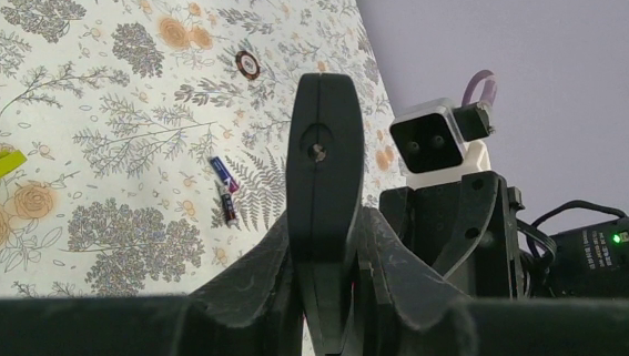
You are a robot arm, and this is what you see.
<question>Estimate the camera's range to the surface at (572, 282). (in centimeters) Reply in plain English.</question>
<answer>The surface at (572, 282) is at a depth of 29.4 cm.</answer>
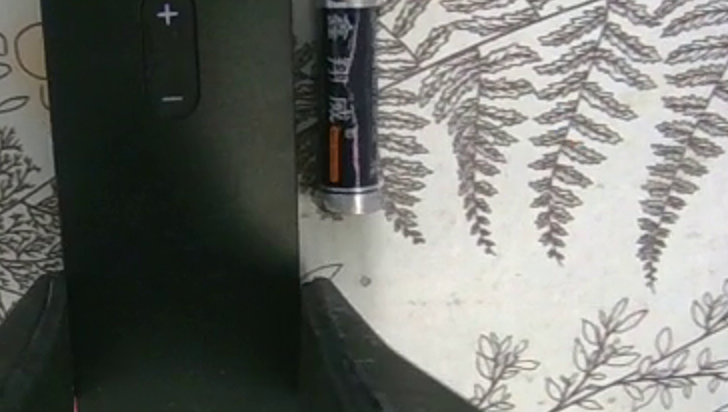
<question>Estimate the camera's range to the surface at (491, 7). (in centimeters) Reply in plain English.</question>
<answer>The surface at (491, 7) is at a depth of 15.0 cm.</answer>
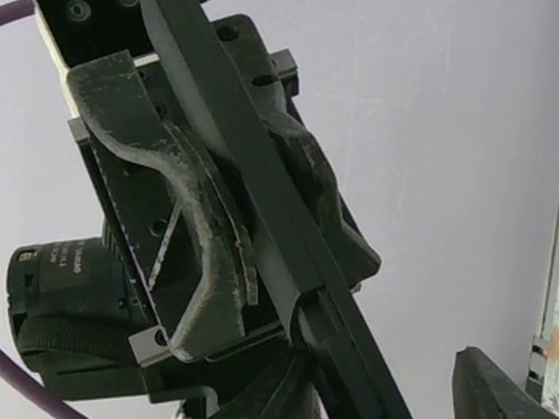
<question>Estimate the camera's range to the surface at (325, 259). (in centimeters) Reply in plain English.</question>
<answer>The surface at (325, 259) is at a depth of 12.7 cm.</answer>
